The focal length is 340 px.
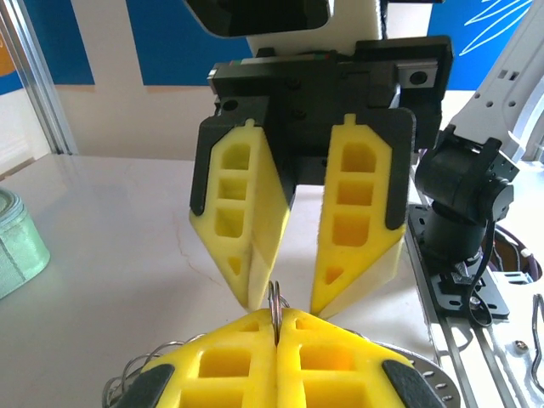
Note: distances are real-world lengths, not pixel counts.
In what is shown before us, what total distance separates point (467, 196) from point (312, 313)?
0.924 ft

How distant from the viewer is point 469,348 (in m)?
0.306

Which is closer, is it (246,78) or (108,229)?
(246,78)

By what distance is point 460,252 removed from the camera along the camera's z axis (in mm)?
375

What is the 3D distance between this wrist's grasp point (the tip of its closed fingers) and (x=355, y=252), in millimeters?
32

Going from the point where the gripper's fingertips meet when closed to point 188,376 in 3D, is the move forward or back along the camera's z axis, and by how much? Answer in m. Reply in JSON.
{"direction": "back", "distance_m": 0.031}

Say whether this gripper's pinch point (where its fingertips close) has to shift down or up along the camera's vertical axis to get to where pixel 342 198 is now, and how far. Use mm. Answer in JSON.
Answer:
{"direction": "up", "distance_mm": 36}

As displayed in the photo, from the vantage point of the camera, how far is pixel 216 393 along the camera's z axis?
6.0 cm

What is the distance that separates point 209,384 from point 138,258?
0.399 metres

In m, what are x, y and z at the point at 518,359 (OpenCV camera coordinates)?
(0.220, 0.139, 0.295)

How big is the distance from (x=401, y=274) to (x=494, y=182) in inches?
5.49

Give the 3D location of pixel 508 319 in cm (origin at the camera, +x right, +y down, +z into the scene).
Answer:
(23.6, 11.6, 33.1)

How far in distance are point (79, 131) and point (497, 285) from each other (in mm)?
848

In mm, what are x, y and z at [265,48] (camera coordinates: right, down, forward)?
(-3, -64, 136)

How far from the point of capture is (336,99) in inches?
4.52

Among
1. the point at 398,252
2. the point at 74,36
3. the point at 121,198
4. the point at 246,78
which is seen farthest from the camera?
the point at 74,36

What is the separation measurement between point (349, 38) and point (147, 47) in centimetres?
64.1

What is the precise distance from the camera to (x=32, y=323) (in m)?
0.342

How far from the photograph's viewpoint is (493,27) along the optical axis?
0.542m

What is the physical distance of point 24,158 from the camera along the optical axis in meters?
0.700

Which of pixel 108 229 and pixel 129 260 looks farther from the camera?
pixel 108 229

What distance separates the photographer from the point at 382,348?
7.0 centimetres

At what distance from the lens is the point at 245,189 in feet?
0.386

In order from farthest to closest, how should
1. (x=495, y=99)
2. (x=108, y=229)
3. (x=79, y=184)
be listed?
1. (x=79, y=184)
2. (x=108, y=229)
3. (x=495, y=99)

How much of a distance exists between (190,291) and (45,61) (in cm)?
64.1

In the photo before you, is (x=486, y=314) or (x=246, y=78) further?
(x=486, y=314)

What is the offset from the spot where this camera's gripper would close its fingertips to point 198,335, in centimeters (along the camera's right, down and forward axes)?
(-7.4, 9.4, 23.3)
